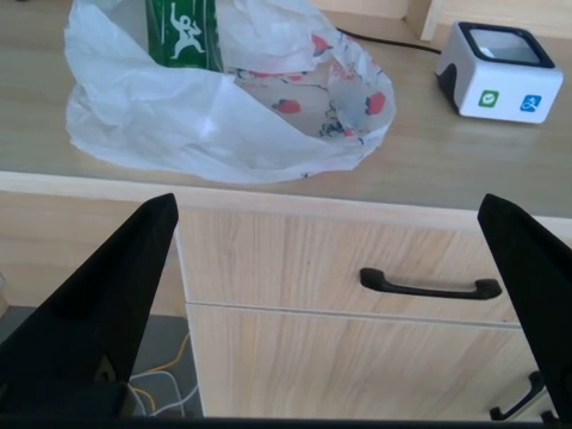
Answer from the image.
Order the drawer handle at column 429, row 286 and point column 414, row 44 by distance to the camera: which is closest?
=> The drawer handle at column 429, row 286
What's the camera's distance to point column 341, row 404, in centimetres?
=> Approx. 52.0 cm
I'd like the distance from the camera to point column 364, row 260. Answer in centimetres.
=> Approx. 33.1 cm
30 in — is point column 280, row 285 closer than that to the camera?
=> Yes
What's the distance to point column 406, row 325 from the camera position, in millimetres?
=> Approx. 392 mm
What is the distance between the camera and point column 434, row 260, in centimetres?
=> Approx. 32.7 cm
